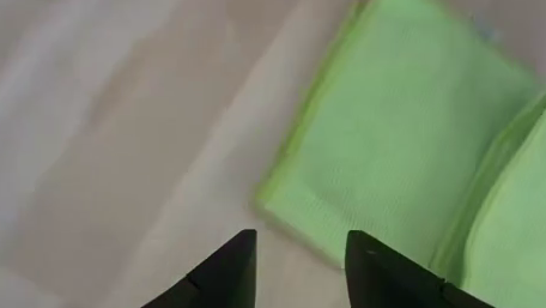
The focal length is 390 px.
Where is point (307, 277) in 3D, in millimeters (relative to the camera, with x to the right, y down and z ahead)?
(16, 59, 180)

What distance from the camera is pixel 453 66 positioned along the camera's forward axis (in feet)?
0.71

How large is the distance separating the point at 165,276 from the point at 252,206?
1.96 inches

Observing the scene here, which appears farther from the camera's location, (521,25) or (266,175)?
(521,25)

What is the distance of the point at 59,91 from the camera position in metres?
0.17

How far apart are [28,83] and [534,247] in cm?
26.6

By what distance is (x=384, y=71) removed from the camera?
0.685 feet

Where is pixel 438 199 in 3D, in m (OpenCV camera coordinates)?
(0.086, 0.024, 0.201)

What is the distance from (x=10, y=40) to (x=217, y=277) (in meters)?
0.17

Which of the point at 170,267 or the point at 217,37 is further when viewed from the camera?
the point at 217,37

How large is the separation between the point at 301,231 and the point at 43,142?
4.85 inches

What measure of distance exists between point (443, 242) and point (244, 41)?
144 millimetres

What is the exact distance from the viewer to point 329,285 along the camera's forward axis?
182 millimetres

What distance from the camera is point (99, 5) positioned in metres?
0.19

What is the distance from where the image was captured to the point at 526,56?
229mm

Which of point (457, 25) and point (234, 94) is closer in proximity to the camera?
point (234, 94)

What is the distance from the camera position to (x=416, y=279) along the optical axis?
71 mm

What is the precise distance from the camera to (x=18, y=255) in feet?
0.52

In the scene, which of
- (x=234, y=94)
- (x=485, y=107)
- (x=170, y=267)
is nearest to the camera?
(x=170, y=267)

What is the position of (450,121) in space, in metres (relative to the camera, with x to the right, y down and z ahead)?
(0.096, -0.017, 0.211)

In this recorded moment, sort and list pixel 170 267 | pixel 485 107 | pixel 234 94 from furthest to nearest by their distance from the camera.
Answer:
1. pixel 485 107
2. pixel 234 94
3. pixel 170 267

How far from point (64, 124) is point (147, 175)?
0.04m

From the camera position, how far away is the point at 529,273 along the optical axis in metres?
0.20
